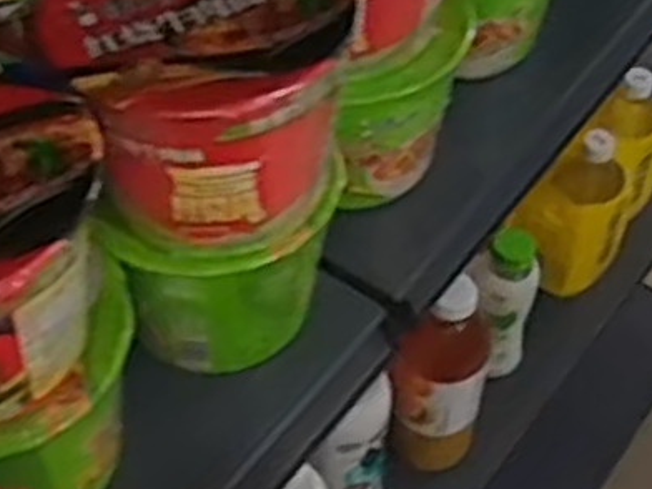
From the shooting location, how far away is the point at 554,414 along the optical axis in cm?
169.5

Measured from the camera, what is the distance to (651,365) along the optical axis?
5.686ft

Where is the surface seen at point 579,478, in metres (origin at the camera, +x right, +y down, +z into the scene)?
(0.366, 0.339, 1.689)

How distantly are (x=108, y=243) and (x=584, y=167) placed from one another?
0.700m

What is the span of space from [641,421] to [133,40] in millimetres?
1412

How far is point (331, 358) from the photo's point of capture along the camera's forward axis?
0.654 meters

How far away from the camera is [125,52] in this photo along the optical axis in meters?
0.456

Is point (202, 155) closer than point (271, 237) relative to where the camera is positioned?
Yes

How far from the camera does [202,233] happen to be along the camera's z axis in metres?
0.498

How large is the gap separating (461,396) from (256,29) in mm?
608

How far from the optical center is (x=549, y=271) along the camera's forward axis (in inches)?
46.38

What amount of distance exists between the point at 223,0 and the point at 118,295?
0.135 meters

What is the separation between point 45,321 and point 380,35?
24.5 cm

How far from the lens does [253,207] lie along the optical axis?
0.490 meters

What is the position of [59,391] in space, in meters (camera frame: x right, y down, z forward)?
(-0.113, 0.063, 0.475)

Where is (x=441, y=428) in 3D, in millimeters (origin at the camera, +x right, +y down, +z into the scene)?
(102, 164, 1027)

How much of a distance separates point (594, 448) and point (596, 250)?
0.631 metres

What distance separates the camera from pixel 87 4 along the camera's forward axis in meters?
0.474

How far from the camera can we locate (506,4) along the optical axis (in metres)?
0.692

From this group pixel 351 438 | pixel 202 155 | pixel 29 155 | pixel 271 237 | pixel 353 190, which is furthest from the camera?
pixel 351 438

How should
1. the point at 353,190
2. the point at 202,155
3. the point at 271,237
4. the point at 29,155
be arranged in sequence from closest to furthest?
the point at 29,155
the point at 202,155
the point at 271,237
the point at 353,190

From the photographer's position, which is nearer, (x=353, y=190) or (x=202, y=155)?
(x=202, y=155)
